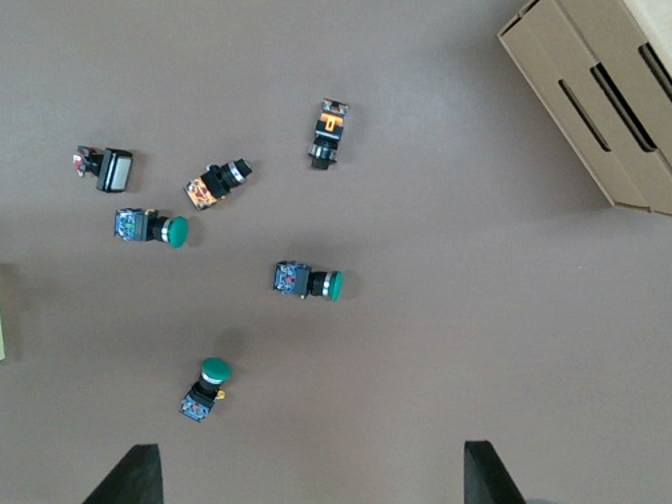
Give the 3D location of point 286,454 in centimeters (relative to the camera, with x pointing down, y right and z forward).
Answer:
(27.1, -6.7, 68.6)

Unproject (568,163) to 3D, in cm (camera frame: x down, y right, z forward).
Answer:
(-10.4, 27.2, 59.7)

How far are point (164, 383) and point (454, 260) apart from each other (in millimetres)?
406

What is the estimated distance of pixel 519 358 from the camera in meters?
0.642

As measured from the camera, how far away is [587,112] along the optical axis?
1.629ft

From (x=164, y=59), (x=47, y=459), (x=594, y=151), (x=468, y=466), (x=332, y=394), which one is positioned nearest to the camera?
(x=468, y=466)

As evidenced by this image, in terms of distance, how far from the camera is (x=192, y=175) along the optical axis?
2.057 feet

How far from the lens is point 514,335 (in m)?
0.637

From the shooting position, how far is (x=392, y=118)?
601mm

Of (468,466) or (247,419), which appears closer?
(468,466)

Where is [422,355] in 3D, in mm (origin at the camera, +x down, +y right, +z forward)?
(131, 109, 650)

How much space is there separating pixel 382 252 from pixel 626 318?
1.026 ft

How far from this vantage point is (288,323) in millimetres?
653

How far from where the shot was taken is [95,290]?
66.1cm

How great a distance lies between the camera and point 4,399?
696mm

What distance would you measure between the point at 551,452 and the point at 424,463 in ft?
0.546

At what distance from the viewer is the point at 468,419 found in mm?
661

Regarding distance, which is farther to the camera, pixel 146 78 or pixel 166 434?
pixel 166 434

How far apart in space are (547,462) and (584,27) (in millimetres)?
531

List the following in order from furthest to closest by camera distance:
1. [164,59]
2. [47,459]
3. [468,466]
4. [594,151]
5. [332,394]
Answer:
[47,459] > [332,394] > [164,59] > [594,151] > [468,466]

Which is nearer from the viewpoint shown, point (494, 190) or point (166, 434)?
point (494, 190)

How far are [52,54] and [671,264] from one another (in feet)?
2.551

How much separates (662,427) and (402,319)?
36.7cm
